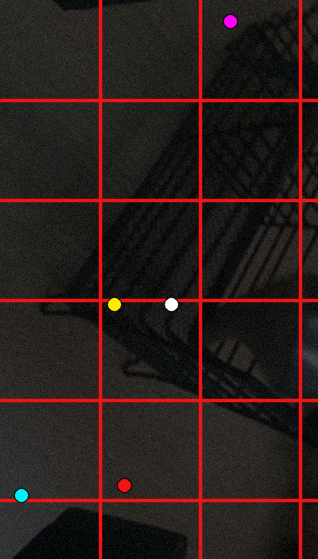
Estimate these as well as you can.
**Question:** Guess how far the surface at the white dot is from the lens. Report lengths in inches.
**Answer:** 12.7

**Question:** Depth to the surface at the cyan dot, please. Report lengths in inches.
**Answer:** 11.3

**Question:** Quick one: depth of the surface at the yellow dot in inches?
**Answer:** 11.9

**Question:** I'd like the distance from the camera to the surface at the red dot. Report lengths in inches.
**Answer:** 12.6

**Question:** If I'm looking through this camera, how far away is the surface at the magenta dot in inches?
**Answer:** 13.0

